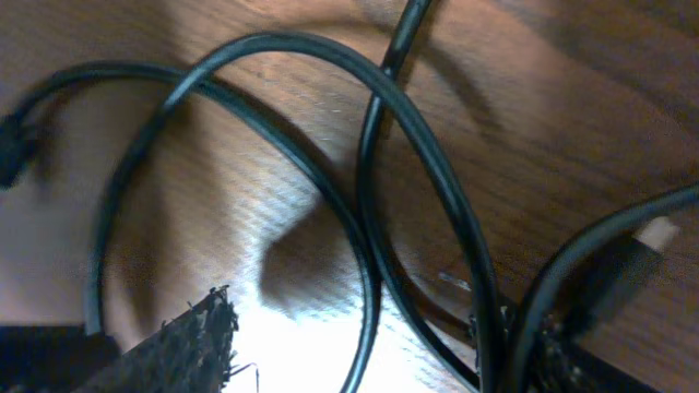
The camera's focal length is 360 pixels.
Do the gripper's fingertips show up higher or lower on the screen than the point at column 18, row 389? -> In the image, the gripper's fingertips appear higher than the point at column 18, row 389.
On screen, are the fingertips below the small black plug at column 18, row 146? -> Yes.
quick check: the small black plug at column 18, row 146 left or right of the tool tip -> Easy: left.
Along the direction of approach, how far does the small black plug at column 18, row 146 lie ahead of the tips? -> 4.5 centimetres from the fingertips.
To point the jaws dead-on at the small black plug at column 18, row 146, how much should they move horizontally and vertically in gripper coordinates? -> Move 11.4 centimetres left and 3.6 centimetres up.
